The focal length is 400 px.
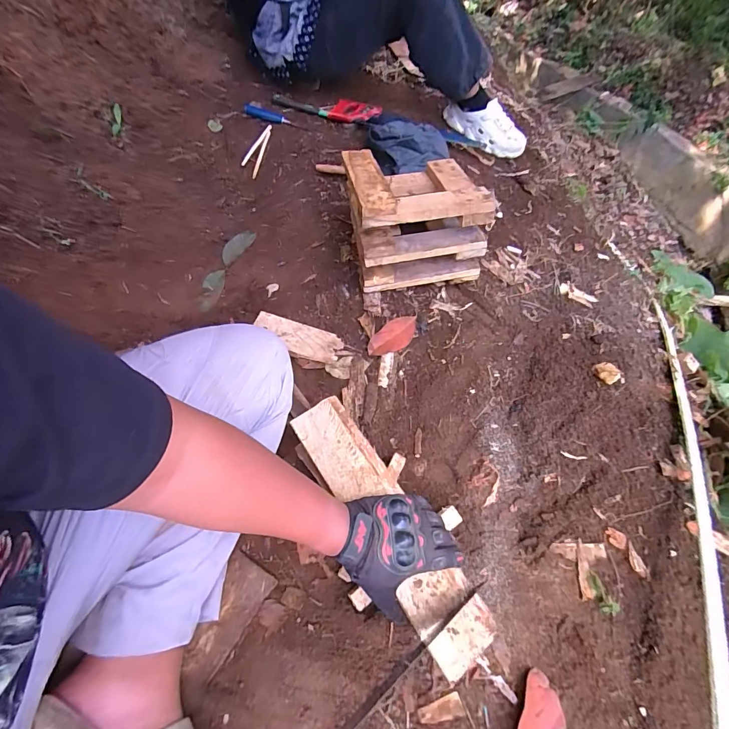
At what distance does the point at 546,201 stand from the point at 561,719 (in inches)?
43.58

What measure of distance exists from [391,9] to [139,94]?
64.3 centimetres

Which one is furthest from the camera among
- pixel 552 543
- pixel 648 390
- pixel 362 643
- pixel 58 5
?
pixel 58 5

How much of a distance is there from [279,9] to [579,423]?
120.5cm

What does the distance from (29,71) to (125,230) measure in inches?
13.28

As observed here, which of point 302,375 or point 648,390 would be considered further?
point 648,390

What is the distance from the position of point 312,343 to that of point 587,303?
2.104ft

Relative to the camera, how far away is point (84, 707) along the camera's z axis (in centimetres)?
39.8

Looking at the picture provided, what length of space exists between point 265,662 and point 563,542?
453 millimetres

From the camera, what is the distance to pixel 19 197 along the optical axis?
68.0 cm

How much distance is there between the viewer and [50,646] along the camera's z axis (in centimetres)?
37.4

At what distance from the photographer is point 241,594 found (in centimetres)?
53.7

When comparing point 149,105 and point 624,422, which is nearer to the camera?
point 624,422

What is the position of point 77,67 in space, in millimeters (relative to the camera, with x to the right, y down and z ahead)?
(-619, -640, 852)

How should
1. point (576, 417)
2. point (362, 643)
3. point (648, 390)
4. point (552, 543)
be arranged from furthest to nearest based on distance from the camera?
point (648, 390) > point (576, 417) > point (552, 543) > point (362, 643)

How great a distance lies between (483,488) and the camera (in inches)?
24.90

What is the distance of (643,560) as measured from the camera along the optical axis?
24.29 inches

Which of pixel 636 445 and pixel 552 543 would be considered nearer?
pixel 552 543

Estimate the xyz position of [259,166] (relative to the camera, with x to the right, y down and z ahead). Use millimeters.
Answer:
(-269, -506, 1010)

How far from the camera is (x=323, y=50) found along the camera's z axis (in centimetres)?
104.0

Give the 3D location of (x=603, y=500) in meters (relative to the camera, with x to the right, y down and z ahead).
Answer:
(0.385, 0.220, 0.639)

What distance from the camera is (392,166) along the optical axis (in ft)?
3.24

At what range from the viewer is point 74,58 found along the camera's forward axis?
85.8 cm
